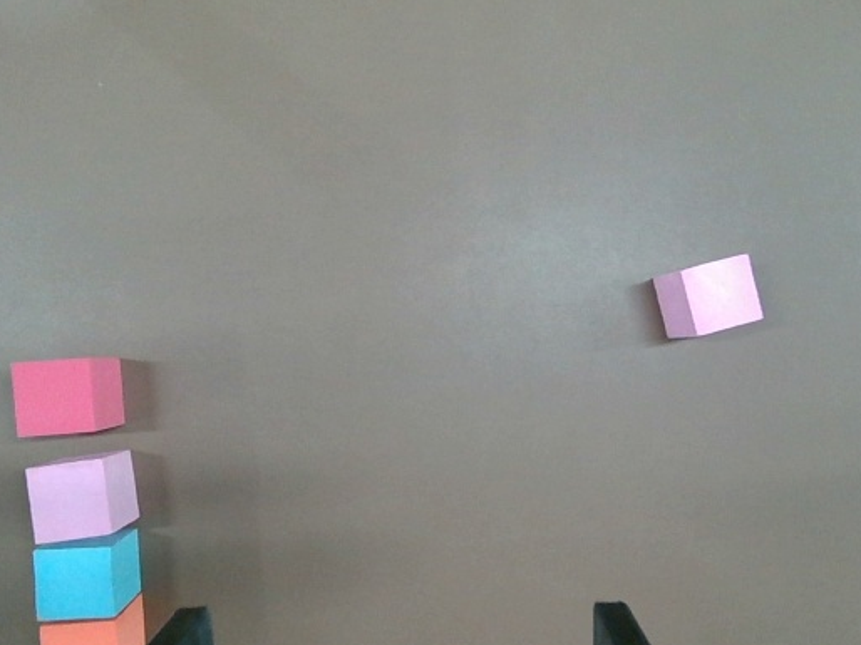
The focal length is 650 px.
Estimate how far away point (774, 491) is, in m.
0.628
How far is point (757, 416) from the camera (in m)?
0.624
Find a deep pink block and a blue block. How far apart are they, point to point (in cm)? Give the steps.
Deep pink block: at (62, 396), depth ≈ 50.9 cm
Blue block: at (84, 577), depth ≈ 51.4 cm
Difference in the image plane ≈ 14.6 cm
Depth difference = 51.4 - 50.9 = 0.5 cm
Distance = sqrt(difference in the image plane^2 + depth difference^2) = sqrt(14.6^2 + 0.5^2) = 14.6 cm
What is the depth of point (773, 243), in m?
0.619
